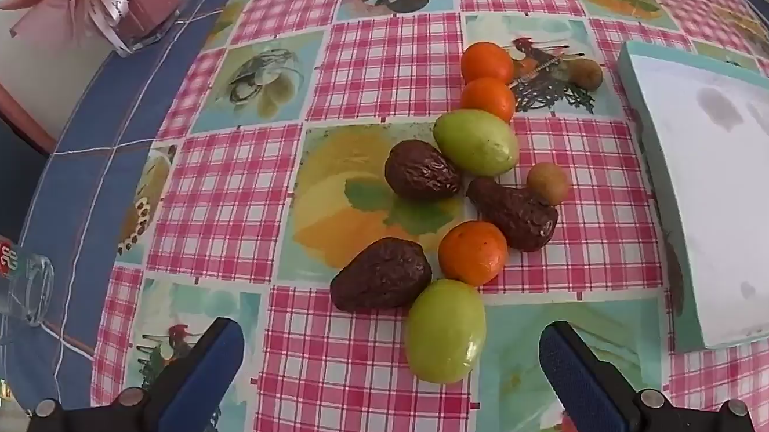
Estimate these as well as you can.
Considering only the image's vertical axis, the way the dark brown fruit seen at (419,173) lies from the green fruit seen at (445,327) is up.
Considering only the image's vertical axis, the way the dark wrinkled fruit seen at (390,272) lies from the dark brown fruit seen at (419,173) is down.
